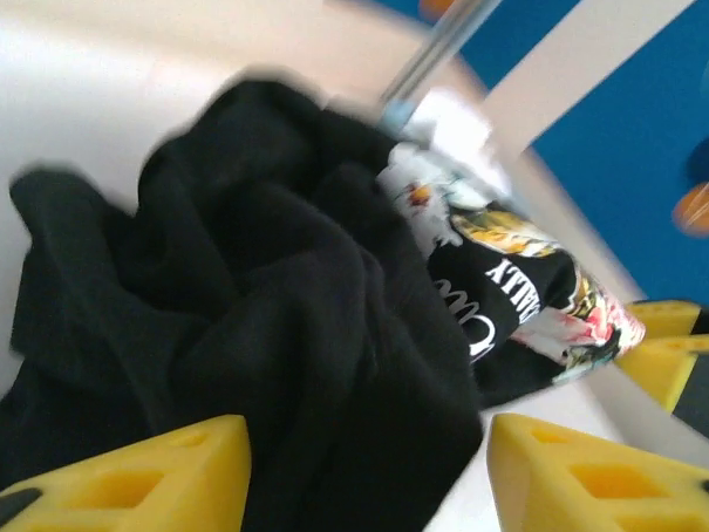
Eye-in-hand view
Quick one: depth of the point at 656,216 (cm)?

Estimated at 63.3 cm.

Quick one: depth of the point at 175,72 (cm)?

Estimated at 50.3 cm.

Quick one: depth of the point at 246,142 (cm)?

Estimated at 14.3 cm.

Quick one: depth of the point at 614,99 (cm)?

Estimated at 64.7 cm.

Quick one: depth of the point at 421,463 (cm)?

Estimated at 9.8 cm.

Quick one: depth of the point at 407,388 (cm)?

Estimated at 9.8 cm.

